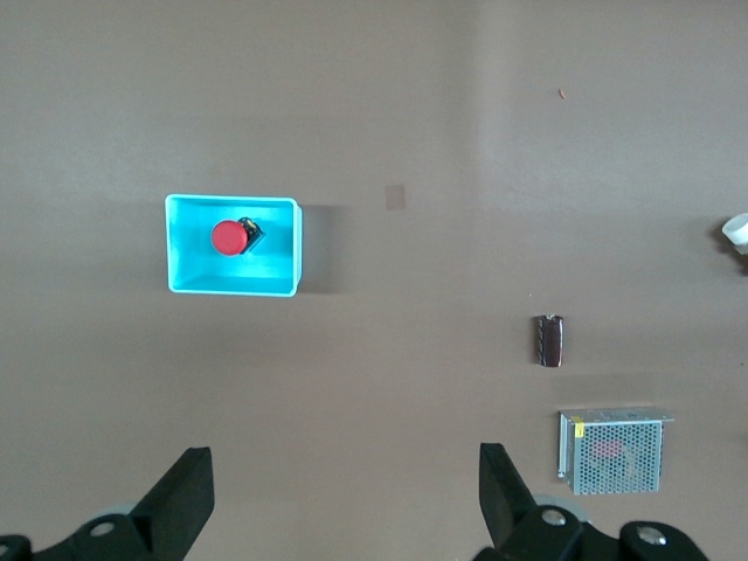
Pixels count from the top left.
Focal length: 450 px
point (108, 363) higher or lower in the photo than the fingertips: higher
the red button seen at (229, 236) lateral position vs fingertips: 14.9cm to the left
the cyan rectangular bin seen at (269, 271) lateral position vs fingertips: 12.7cm to the left
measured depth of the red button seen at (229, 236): 48.4cm
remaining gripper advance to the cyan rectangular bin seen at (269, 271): 41.5cm
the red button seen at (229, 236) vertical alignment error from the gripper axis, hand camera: 8.6cm up
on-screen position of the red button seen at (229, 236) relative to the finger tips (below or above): above
